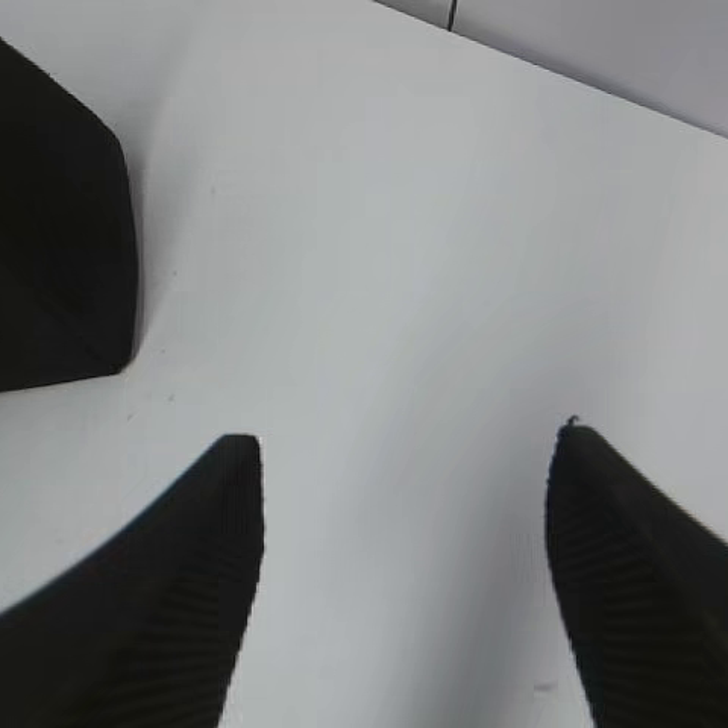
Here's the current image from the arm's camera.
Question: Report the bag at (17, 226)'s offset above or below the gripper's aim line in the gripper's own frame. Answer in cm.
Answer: Down: 2.5cm

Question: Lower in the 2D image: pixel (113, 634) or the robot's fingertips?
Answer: Pixel (113, 634)

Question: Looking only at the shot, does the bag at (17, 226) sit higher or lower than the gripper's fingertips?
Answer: Higher

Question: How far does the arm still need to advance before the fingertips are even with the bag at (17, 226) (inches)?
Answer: Approximately 9.6in

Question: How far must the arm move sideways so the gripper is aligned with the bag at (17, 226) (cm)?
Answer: Left: 17.8cm

